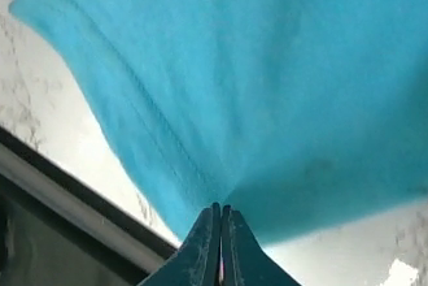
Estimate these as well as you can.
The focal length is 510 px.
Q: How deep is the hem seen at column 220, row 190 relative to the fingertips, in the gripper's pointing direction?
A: 0.5 in.
